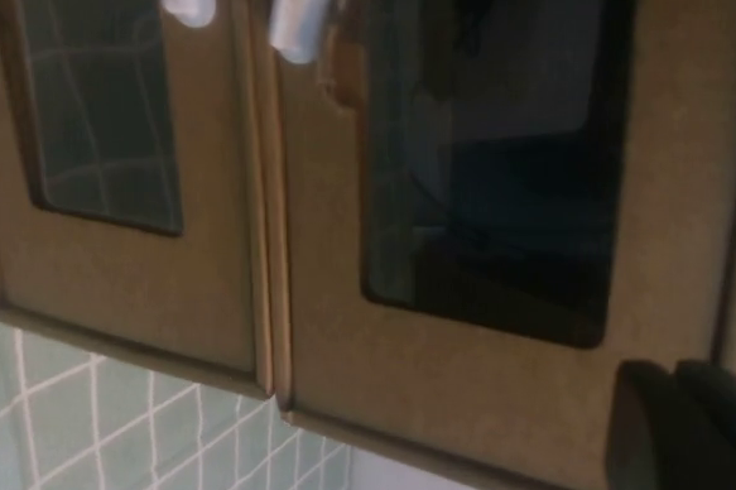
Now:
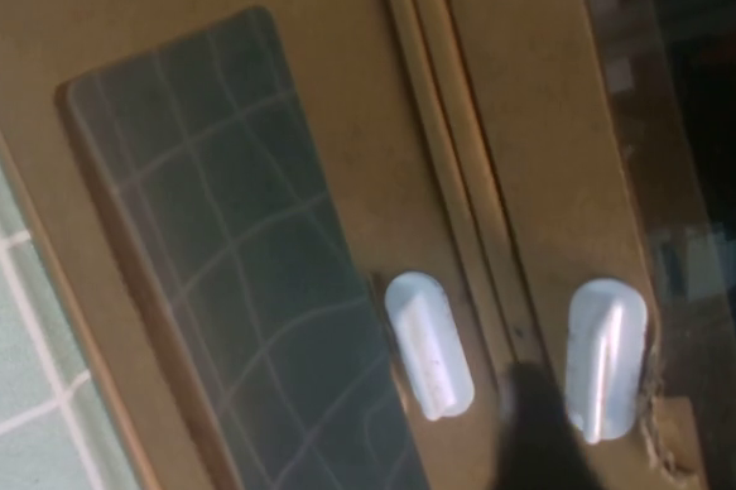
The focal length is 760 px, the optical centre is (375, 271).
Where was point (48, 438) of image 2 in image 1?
out of view
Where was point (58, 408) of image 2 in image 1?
out of view
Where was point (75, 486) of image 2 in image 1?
out of view
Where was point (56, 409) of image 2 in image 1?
out of view
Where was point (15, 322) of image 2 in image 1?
out of view
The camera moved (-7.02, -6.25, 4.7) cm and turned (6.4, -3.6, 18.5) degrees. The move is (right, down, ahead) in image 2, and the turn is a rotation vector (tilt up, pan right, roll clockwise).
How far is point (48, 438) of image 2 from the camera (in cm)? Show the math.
In image 1: out of view, so can't triangulate
Estimated depth ~ 23.8 cm
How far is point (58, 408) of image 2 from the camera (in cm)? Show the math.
In image 1: out of view, so can't triangulate
Estimated depth ~ 24.3 cm
